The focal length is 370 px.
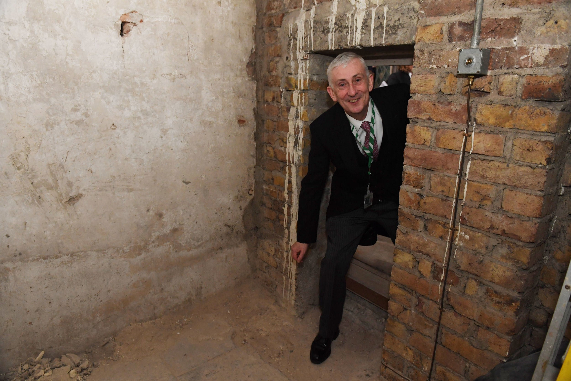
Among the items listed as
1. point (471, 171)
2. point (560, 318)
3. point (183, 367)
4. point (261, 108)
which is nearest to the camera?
point (560, 318)

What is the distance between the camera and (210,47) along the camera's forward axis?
2396mm

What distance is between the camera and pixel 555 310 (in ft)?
3.81

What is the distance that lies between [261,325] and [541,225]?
1799mm

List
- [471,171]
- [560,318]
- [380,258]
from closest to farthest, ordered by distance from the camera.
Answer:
[560,318] < [471,171] < [380,258]

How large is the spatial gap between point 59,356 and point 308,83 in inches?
86.0

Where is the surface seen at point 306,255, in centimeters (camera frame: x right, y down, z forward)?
(14, 45, 257)

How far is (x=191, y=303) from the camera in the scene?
8.80 feet

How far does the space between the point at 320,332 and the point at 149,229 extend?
1.27 meters

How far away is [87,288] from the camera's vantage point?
7.19ft

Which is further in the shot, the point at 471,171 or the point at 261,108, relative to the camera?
the point at 261,108

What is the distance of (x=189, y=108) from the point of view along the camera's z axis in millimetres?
2381

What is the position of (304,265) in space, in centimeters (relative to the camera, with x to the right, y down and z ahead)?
(13, 52, 259)

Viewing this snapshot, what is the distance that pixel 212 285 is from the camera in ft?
9.12

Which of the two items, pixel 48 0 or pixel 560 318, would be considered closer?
pixel 560 318

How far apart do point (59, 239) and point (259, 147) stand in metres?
1.40

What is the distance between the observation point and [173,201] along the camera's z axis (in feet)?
8.02

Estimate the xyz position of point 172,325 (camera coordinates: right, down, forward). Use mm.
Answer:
(-760, 908, 2500)

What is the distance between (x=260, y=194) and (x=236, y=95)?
741 mm

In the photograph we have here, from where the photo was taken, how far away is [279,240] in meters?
2.68

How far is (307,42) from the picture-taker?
2219 millimetres

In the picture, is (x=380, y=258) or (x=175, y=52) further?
(x=380, y=258)

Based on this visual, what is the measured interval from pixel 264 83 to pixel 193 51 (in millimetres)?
522
